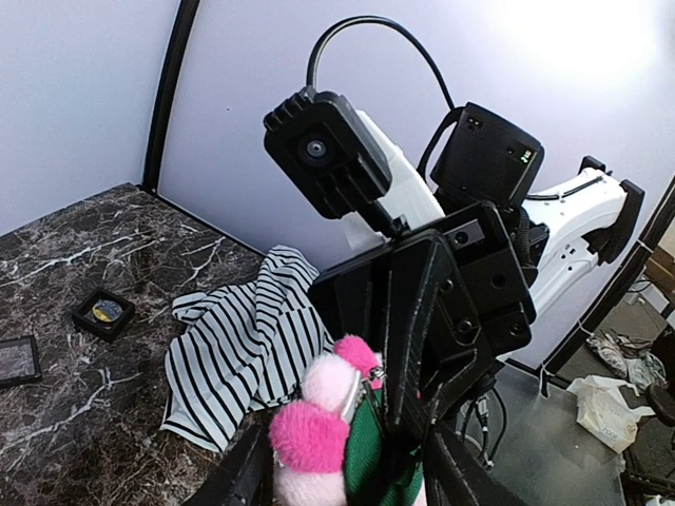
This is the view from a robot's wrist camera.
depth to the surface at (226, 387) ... 15 in
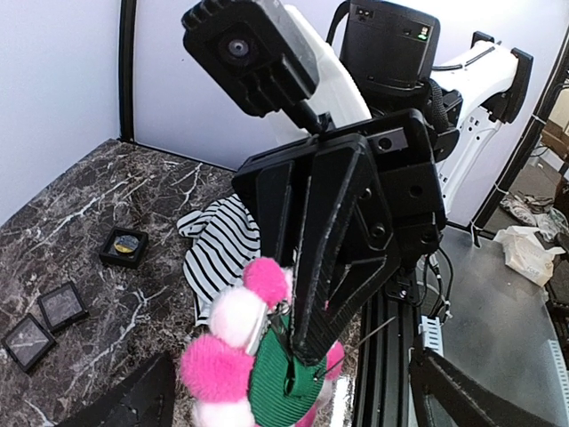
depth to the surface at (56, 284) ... 15 in
